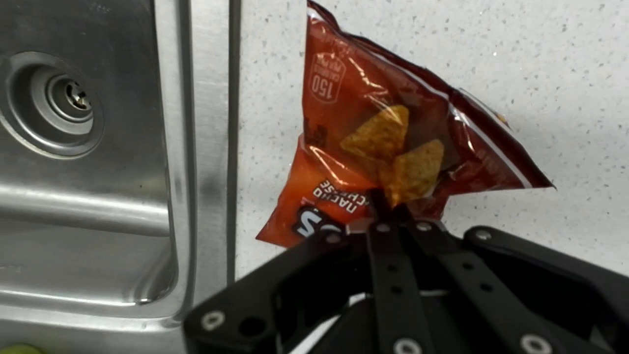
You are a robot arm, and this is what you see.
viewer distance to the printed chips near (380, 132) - 5.8in.
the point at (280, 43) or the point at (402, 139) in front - The point at (402, 139).
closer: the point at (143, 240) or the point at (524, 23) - The point at (524, 23).
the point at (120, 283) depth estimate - 13.4in.
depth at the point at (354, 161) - 6.2in.
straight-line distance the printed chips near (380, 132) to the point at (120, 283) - 12.3in.
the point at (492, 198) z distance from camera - 10.2in.
